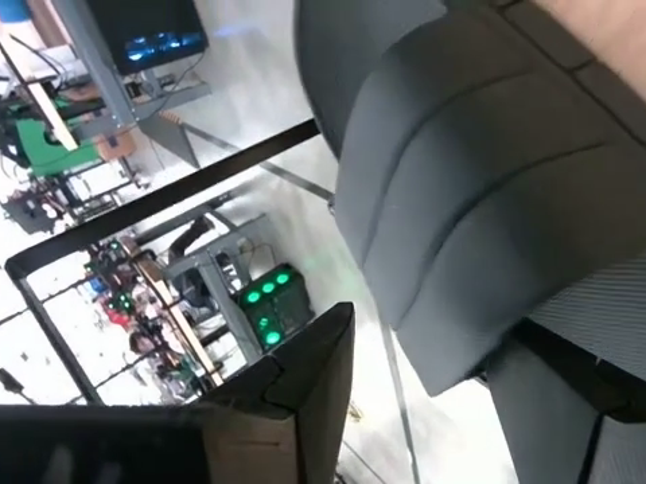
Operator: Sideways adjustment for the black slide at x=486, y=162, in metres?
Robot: 0.012 metres to the right.
